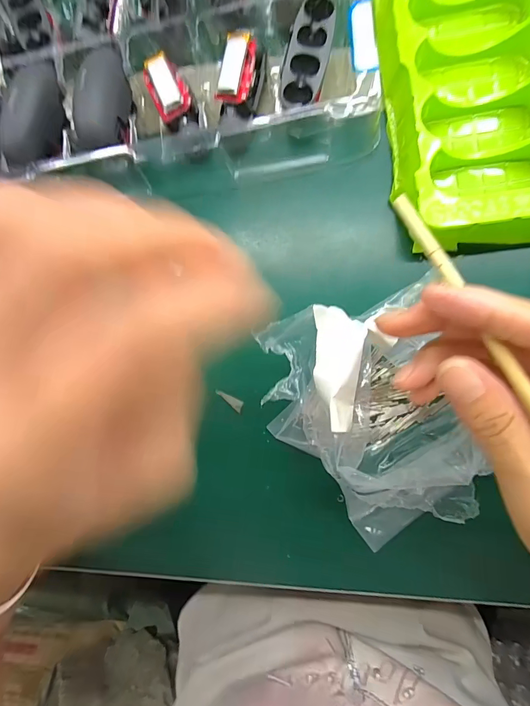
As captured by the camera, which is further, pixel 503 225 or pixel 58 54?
pixel 58 54

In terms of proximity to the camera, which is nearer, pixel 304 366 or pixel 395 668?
pixel 304 366

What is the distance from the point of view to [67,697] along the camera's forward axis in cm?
56.4

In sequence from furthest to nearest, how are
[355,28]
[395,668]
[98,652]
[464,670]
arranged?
[98,652], [464,670], [395,668], [355,28]

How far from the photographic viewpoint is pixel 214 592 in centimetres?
37.0

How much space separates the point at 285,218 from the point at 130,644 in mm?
732

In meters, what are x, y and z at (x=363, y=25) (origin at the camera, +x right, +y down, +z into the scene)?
(0.052, -0.171, 0.194)

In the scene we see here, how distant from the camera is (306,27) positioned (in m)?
0.21

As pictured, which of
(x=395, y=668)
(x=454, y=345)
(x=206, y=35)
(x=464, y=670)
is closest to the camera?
(x=454, y=345)

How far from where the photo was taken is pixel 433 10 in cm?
21.0

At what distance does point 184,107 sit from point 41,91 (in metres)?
0.09

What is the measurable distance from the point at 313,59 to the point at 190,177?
97mm

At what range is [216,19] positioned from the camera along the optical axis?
217 millimetres

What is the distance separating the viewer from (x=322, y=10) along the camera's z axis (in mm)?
207

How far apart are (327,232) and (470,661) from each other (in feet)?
1.19

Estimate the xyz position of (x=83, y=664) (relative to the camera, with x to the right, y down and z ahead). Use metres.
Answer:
(-0.298, 0.513, 0.610)

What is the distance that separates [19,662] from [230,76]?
99.8cm

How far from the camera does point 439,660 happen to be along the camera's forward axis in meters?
0.30

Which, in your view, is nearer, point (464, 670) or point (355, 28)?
point (355, 28)

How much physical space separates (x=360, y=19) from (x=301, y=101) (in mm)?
46

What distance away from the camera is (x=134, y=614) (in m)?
0.83

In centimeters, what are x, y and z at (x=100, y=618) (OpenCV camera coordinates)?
(-38.4, 62.1, 86.8)

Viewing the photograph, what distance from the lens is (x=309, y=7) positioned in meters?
0.21
